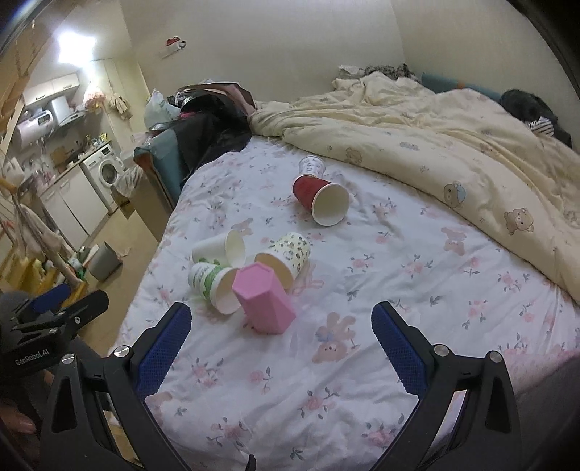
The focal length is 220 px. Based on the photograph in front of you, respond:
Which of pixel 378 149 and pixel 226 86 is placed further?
pixel 226 86

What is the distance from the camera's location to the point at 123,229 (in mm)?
1771

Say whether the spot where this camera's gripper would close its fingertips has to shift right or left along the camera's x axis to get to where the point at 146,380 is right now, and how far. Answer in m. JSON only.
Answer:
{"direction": "left", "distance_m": 0.052}

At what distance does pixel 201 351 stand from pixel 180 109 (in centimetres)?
133.8

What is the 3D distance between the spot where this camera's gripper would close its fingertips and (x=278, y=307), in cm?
14.2

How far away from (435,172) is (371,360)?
1.247 ft

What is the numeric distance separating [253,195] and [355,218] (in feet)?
0.899

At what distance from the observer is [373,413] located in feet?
0.566

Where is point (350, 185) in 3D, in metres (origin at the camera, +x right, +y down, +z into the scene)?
(0.166, -0.132, 0.502)

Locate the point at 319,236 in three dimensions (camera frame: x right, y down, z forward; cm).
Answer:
(7.3, -0.9, 41.6)

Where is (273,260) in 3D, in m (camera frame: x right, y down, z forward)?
(-0.011, 0.028, 0.318)

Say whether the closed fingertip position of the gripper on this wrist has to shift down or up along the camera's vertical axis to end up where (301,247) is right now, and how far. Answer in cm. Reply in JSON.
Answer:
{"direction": "up", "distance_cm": 2.6}

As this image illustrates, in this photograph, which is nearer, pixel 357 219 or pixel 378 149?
pixel 357 219

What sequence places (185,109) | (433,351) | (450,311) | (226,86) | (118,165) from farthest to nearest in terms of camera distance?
(118,165) > (226,86) > (185,109) > (450,311) > (433,351)

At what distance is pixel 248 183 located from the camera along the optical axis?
63.0 centimetres

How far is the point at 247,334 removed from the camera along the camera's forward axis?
298 mm

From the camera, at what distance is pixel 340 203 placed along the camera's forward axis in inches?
16.85

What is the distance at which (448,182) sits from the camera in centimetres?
34.1

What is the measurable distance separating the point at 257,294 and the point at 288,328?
9.0cm

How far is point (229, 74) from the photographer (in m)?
1.284

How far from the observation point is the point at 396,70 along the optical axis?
1.087 meters

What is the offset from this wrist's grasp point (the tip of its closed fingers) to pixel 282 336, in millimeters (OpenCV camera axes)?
(1, 94, 156)

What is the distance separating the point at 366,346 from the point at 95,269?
1.726 m

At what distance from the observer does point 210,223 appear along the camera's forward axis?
52.9cm

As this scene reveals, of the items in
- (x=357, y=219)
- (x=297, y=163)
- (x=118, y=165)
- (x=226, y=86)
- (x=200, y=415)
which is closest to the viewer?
(x=200, y=415)

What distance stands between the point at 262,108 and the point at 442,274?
1.204 meters

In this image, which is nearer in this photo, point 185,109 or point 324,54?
point 185,109
